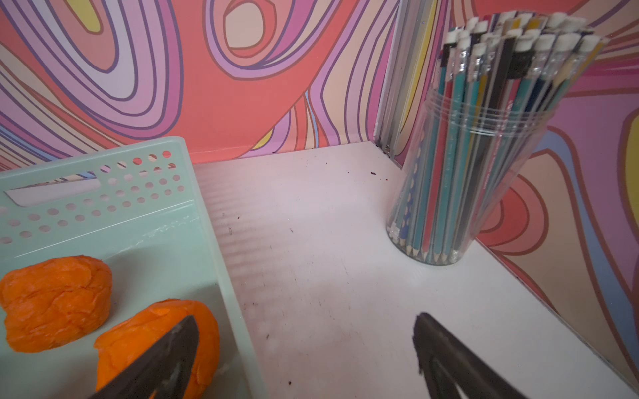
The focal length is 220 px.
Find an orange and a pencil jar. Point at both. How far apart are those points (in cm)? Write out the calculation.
Orange: pixel (56, 294), depth ≈ 15.6 cm
Pencil jar: pixel (473, 144), depth ≈ 15.8 cm
Difference across the image ≈ 30.9 cm
Depth difference = 15.8 - 15.6 = 0.2 cm
Distance = √(difference across the image² + depth difference²) = √(30.9² + 0.2²) = 30.9 cm
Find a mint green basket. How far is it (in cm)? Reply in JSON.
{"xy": [138, 223], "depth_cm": 27.0}
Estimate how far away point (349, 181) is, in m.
0.342
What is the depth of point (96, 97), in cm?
33.1
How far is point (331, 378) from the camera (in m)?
0.157
